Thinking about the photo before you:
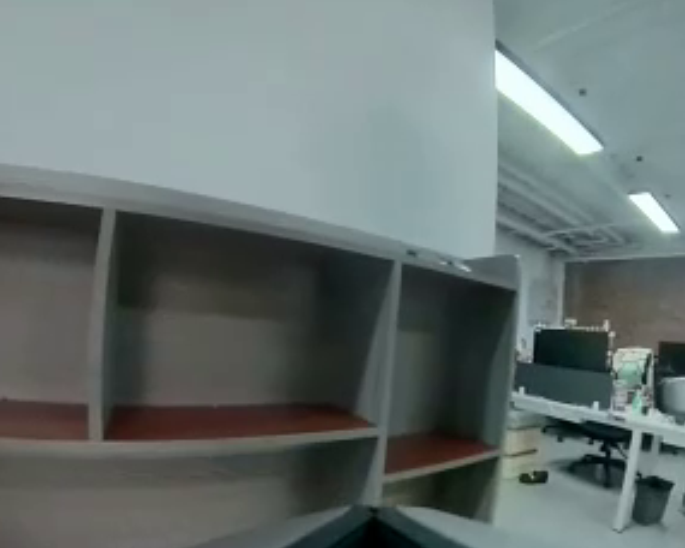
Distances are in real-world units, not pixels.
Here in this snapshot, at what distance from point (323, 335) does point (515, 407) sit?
9.082 feet

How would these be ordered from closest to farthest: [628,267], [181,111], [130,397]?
[130,397] < [181,111] < [628,267]

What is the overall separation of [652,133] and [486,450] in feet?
10.123

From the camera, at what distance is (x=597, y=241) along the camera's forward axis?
172.06 inches

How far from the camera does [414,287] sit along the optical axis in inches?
23.68

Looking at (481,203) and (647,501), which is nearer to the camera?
(481,203)

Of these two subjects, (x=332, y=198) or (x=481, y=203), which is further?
(x=481, y=203)

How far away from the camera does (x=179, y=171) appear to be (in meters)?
0.435

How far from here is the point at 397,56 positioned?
62.3cm

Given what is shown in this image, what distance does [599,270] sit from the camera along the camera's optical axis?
459.0cm

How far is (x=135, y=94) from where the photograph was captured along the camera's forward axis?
0.413 m

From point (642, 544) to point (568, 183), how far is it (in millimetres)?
3240

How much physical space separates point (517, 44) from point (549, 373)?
7.154 ft

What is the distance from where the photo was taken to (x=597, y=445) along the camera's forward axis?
3127 mm

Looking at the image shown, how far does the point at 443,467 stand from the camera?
44.6 cm

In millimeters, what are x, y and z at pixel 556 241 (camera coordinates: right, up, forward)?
(2876, 505, 4468)

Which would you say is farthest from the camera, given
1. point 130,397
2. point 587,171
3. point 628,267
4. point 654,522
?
point 628,267

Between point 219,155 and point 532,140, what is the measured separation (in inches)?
118.71

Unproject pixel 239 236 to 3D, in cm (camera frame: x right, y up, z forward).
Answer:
(-10.9, 4.1, 38.1)

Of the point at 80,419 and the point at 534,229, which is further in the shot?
the point at 534,229

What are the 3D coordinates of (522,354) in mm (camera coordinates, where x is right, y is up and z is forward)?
(1544, -664, 2821)

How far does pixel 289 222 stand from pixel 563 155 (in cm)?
322.1

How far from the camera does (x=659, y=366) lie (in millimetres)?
3125
